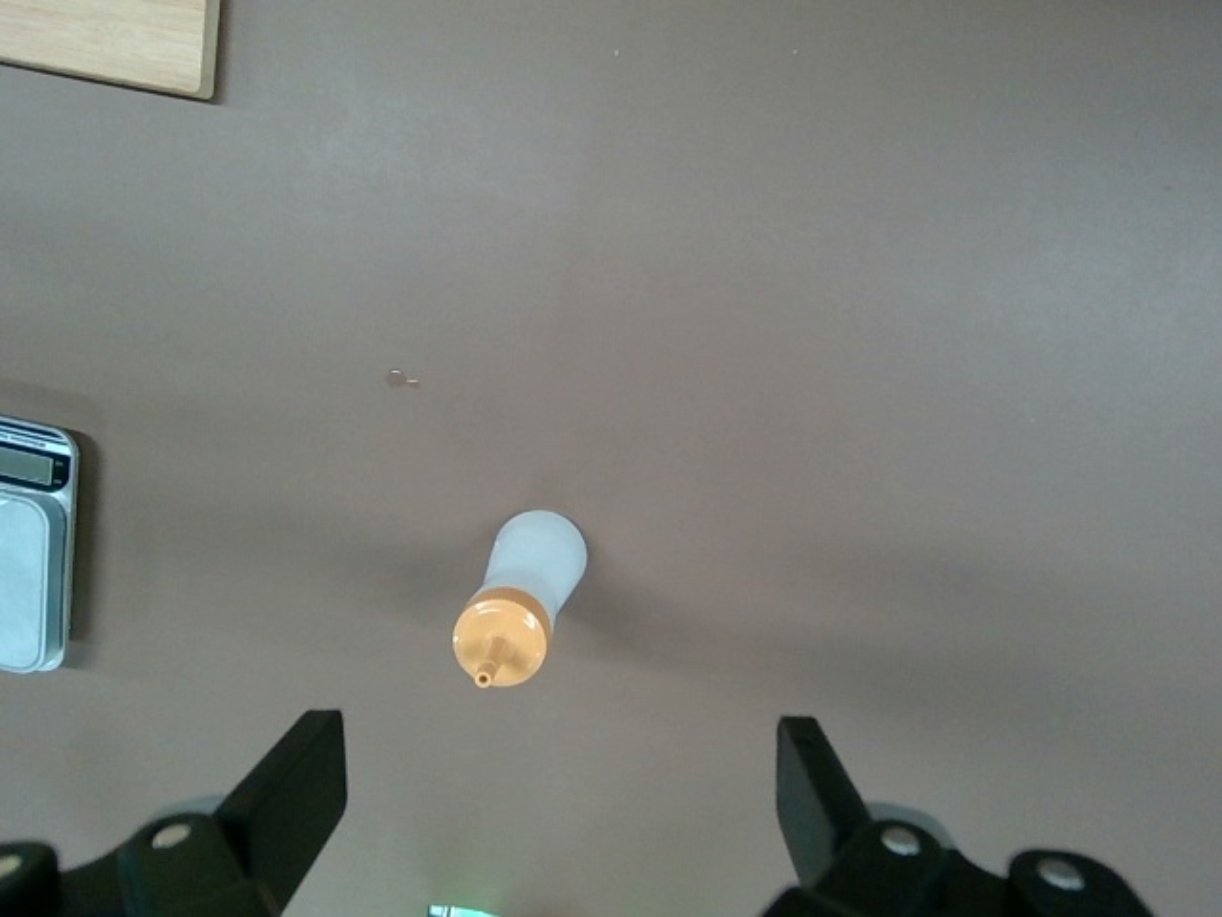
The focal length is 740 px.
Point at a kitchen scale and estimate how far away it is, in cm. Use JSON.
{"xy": [41, 457], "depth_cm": 56.1}
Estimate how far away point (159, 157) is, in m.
0.532
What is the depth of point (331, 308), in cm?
54.4
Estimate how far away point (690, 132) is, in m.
0.503
